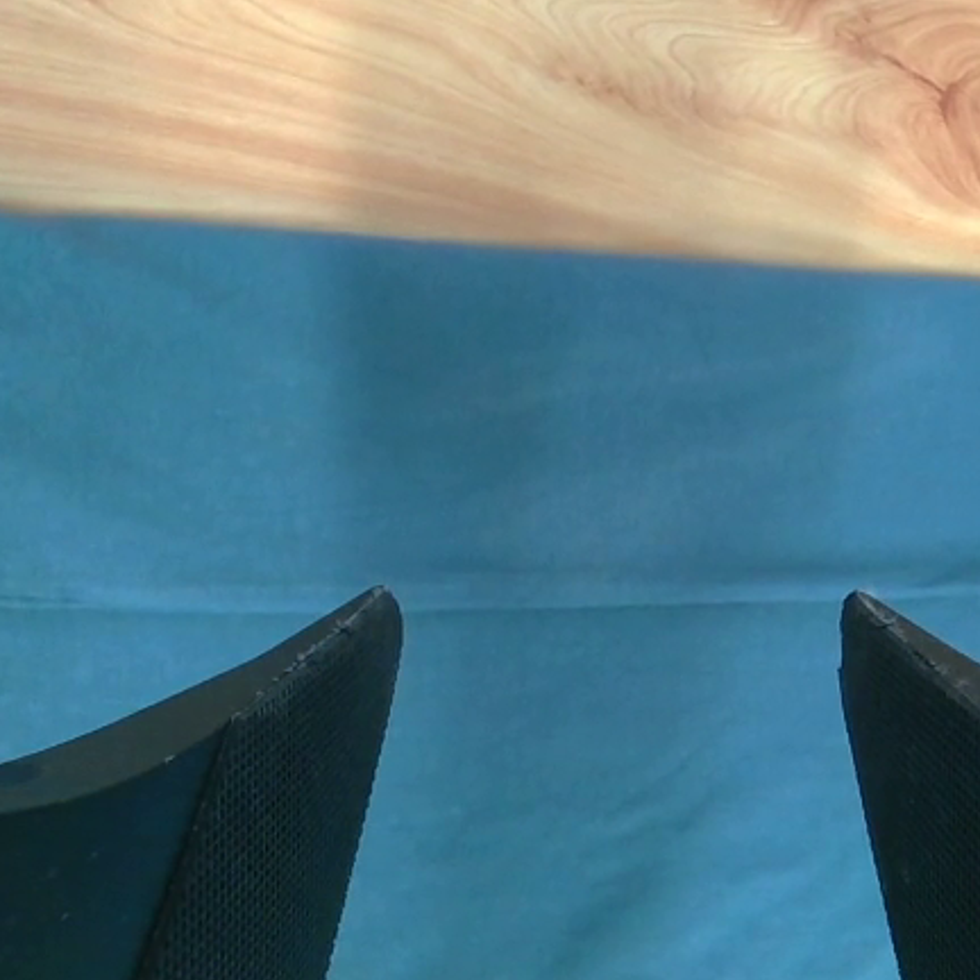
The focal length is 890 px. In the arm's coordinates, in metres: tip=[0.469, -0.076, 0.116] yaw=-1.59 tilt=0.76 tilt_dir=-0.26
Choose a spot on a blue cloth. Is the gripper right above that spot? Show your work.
Blue cloth: pixel (620, 477)
Spot straight below the gripper: (541, 524)
Offset right in the image: about 0.022 m
Offset up in the image: about 0.012 m
Image right, in the arm's axes = (cos(yaw), sin(yaw)) = (cos(-1.59), sin(-1.59)) = (-0.019, -1.000)
Image up, in the arm's axes = (-sin(yaw), cos(yaw)) = (1.000, -0.019)
Move = offset right * image right + offset up * image up = 0.022 * (-0.019, -1.000) + 0.012 * (1.000, -0.019) = (0.012, -0.022) m
Goal = tip + move = (0.469, -0.076) + (0.012, -0.022) = (0.481, -0.098) m
Length of the move = sqrt(0.012^2 + (-0.022)^2) = 0.025 m
Lined up (within 0.02 m)? 0.025 >= 0.02, so no
